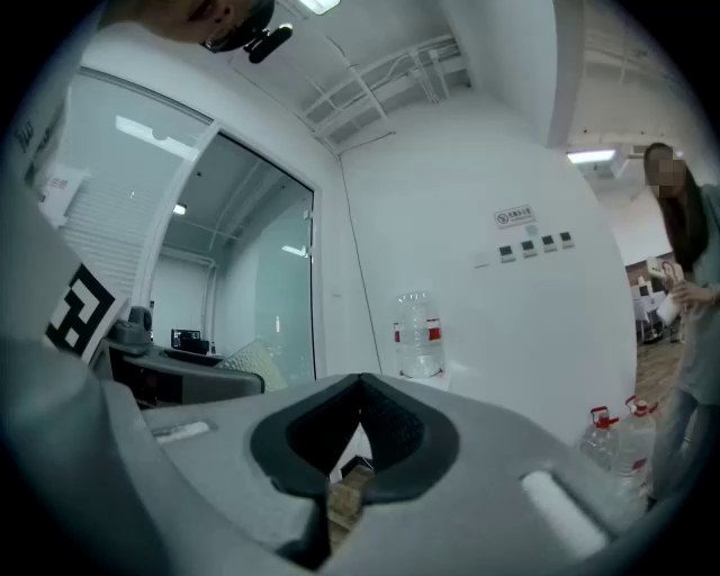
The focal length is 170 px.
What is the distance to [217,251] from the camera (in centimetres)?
328.2

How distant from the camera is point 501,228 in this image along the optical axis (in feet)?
2.716

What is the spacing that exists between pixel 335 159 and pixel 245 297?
2.298 meters

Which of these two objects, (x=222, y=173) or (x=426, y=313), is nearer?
(x=426, y=313)

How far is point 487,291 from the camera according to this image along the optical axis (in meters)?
0.839

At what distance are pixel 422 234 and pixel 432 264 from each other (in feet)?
0.759

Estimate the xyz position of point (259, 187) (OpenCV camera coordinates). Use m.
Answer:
(-1.656, -1.639, 2.282)

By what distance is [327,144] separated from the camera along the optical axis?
5.401 ft

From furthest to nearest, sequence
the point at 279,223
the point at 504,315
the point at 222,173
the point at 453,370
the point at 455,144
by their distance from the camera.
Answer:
the point at 222,173 > the point at 279,223 > the point at 455,144 > the point at 453,370 > the point at 504,315

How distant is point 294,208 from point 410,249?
1.169 m

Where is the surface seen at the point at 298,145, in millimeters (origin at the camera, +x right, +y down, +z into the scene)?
(-603, -1376, 1302)

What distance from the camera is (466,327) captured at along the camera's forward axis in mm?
875

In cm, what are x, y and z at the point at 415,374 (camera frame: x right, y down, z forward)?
(27.9, 44.1, 79.3)

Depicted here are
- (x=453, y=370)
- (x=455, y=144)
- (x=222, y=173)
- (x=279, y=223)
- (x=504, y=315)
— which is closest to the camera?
(x=504, y=315)

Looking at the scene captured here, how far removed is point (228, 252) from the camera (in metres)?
3.219

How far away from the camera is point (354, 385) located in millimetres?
96

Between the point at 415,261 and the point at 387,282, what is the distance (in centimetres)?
24.4

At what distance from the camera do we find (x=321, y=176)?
147.0 centimetres

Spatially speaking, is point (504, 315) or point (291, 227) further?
point (291, 227)

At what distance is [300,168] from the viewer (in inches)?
50.29

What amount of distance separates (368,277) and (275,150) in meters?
1.309

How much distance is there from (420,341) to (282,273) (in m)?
1.220
